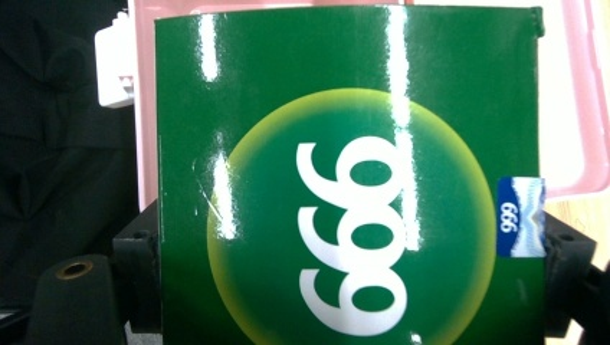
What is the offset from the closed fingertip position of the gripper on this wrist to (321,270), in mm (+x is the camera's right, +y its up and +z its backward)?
(-5, -13, 50)

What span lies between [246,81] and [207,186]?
0.074 feet

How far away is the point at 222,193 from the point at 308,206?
0.058 ft

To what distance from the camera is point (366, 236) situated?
62mm

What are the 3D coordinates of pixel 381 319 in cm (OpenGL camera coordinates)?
(1.6, -3.0, -6.3)

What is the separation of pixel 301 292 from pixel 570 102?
290 mm

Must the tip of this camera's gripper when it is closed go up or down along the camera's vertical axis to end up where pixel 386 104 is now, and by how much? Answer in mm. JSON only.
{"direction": "up", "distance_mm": 20}

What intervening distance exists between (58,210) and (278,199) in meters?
0.31

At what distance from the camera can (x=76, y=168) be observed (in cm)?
27.8

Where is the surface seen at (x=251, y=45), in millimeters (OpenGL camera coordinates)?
(-11, 25, -62)

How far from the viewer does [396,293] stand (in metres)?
0.06

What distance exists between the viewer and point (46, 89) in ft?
0.94

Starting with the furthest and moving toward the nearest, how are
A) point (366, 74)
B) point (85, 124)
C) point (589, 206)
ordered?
1. point (589, 206)
2. point (85, 124)
3. point (366, 74)

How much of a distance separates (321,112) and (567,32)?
0.972 feet

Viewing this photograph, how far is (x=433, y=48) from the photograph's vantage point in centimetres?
6.0

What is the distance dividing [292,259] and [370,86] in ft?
0.12

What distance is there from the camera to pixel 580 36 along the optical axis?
0.24m

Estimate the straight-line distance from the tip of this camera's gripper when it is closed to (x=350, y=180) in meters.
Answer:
0.05

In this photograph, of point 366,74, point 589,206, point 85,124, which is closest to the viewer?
point 366,74

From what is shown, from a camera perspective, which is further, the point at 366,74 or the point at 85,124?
the point at 85,124

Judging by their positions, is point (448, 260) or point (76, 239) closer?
point (448, 260)

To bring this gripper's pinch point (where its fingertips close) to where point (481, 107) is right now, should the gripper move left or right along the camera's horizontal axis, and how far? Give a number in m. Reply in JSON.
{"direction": "right", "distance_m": 0.026}

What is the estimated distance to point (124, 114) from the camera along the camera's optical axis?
27.5 centimetres

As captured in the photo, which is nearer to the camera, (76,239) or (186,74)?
(186,74)

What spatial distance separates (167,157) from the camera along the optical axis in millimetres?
64

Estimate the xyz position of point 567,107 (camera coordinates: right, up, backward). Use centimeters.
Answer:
(20.8, 5.2, -24.6)

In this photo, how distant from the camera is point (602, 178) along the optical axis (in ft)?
0.75
